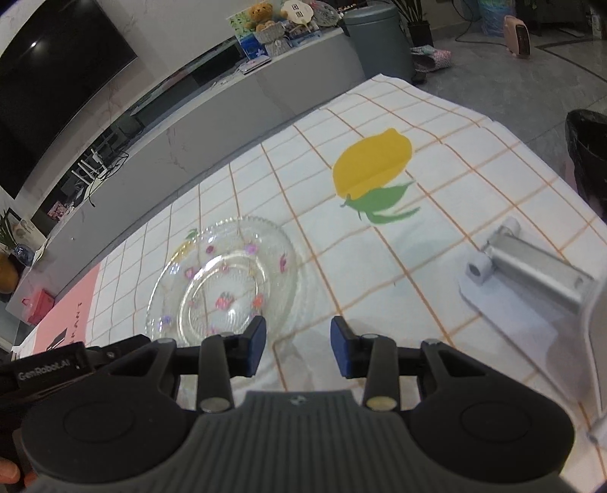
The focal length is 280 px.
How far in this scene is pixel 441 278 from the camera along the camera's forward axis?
0.162 m

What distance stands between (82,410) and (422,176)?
0.815 ft

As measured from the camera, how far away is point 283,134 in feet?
1.152

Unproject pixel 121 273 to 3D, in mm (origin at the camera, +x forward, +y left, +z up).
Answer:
(339, 245, -25)

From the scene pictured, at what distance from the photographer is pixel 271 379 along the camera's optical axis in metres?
0.173

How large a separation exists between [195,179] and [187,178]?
51 mm

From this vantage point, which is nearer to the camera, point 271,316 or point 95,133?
point 271,316

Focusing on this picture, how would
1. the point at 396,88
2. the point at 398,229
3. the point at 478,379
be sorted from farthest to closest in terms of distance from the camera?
the point at 396,88 → the point at 398,229 → the point at 478,379

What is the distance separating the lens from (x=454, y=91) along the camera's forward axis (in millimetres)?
936

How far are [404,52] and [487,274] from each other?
1260mm

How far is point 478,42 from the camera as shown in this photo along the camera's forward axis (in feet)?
3.803

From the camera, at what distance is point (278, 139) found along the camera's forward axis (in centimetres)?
34.7

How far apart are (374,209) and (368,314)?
0.087 metres

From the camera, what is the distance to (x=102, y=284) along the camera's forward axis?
1.152ft

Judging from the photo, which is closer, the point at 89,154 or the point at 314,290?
the point at 314,290

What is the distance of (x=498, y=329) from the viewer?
0.129 m

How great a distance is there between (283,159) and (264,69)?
108.0 cm

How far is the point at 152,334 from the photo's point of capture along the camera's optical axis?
23.5 cm

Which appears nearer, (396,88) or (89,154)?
(396,88)

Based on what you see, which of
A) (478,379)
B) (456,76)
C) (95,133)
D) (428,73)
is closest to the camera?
(478,379)

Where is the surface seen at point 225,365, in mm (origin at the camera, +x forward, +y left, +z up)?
(75, 21, -31)

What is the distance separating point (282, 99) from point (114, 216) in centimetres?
109.7

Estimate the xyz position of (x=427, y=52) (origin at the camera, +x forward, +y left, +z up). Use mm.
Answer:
(1022, -628, 992)
